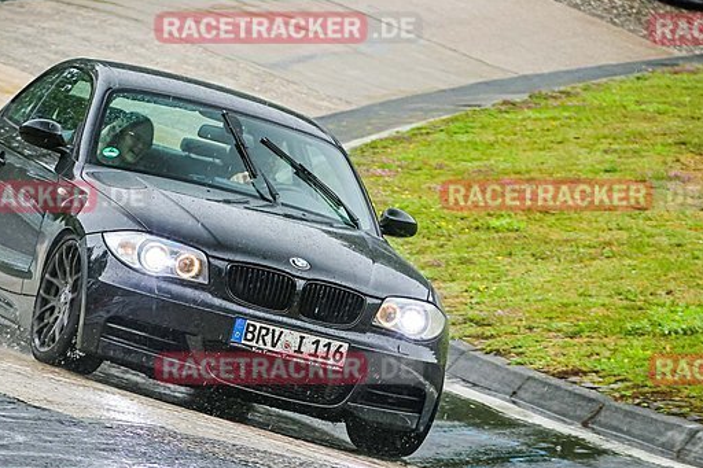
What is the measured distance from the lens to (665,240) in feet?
100

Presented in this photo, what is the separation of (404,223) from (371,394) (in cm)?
310

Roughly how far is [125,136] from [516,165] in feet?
52.8

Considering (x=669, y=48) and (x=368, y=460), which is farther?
(x=669, y=48)

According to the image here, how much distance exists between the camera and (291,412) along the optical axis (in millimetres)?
18498

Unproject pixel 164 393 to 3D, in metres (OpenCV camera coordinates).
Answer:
(-0.99, 0.84, 18.78)

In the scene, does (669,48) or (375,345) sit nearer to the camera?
(375,345)

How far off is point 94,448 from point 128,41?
2621 cm

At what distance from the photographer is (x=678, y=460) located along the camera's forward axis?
20865mm

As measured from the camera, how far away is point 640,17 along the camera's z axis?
5120cm

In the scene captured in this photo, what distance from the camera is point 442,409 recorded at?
21717mm

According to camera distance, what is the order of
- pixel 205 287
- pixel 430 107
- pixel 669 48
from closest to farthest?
pixel 205 287
pixel 430 107
pixel 669 48

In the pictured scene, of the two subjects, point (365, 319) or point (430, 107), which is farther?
point (430, 107)

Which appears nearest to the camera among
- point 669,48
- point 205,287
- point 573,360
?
point 205,287

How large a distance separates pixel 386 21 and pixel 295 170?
87.7 feet

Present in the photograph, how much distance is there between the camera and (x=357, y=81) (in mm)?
42380

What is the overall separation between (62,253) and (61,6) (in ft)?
82.6

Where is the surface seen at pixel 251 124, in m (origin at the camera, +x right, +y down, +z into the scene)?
(-0.58, -0.64, 20.59)

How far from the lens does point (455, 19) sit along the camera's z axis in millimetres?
48403

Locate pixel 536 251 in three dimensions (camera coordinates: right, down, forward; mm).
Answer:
(1541, 149, 29703)

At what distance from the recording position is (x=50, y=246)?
18.7m

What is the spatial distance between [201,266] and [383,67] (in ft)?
87.3

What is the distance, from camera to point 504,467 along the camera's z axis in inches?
752
